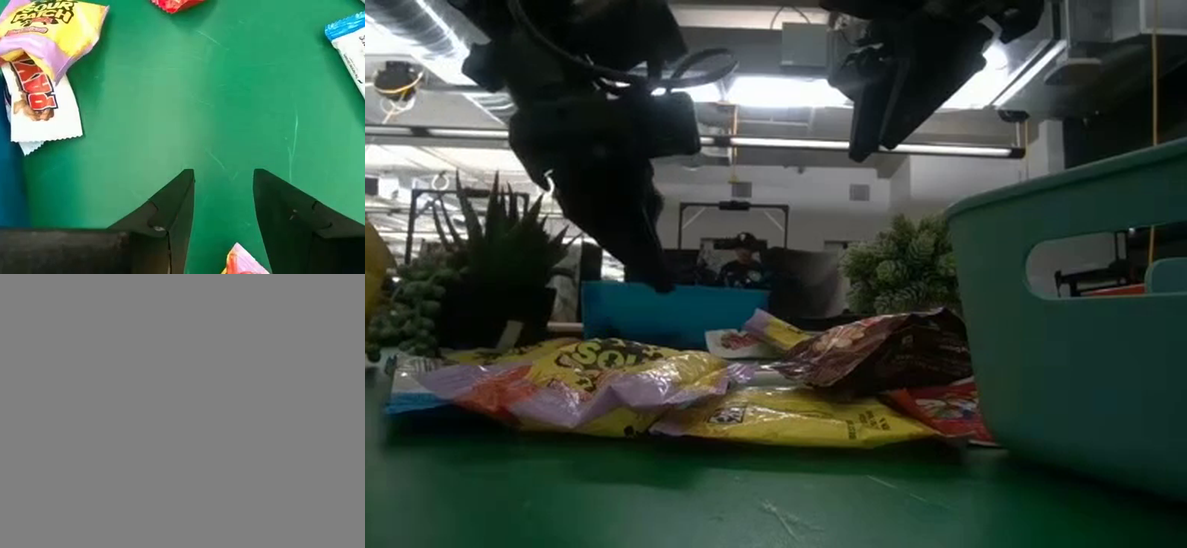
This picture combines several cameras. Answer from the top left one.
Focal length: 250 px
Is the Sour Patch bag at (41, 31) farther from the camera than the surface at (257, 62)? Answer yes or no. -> no
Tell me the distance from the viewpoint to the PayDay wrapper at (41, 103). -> about 0.163 m
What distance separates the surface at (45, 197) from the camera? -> about 0.166 m
